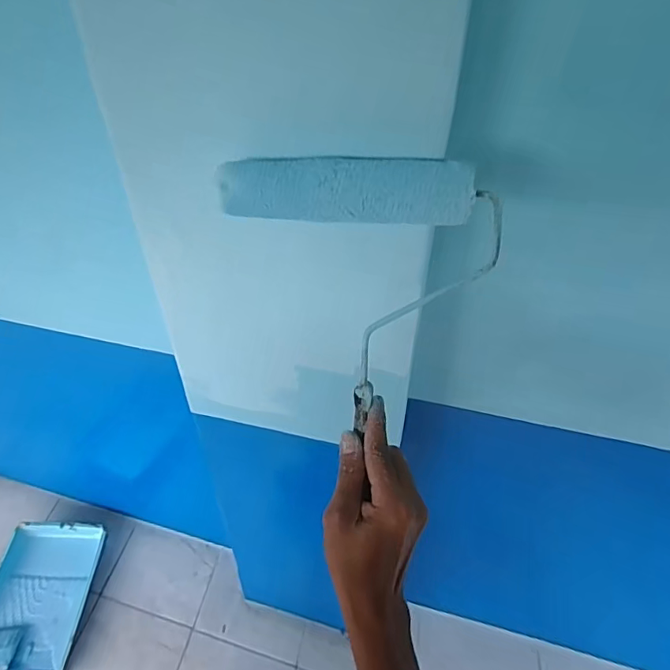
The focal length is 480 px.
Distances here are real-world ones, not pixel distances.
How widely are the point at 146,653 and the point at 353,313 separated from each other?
1313 millimetres

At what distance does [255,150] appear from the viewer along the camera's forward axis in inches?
21.78

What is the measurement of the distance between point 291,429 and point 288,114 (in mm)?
489

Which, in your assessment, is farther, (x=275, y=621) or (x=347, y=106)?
(x=275, y=621)

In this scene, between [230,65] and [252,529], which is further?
[252,529]

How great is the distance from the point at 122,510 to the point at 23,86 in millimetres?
1354

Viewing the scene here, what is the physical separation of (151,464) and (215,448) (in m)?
0.249

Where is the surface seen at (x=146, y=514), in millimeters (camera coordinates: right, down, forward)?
(-642, 585, 1641)

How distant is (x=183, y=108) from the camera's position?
49.3 cm

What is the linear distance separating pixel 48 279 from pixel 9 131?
341 mm

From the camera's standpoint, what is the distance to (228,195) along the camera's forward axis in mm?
431

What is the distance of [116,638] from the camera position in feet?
4.657

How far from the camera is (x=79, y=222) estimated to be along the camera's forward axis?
1.030 meters

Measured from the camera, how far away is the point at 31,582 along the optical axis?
1.414m

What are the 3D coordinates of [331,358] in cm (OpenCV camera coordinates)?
(-1.0, 2.7, 67.2)

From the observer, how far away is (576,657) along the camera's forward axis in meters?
1.460

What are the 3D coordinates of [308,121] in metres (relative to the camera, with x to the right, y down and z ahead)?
(-0.034, -0.262, 0.551)

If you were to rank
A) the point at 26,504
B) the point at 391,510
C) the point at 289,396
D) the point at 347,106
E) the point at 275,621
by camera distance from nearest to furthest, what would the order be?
the point at 391,510 → the point at 347,106 → the point at 289,396 → the point at 275,621 → the point at 26,504

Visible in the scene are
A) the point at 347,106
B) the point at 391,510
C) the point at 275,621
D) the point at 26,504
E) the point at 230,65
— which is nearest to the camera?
the point at 391,510

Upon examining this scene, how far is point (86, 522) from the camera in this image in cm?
155.0

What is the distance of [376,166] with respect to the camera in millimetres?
409

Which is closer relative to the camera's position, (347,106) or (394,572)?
(394,572)

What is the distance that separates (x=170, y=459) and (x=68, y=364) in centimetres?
54.7
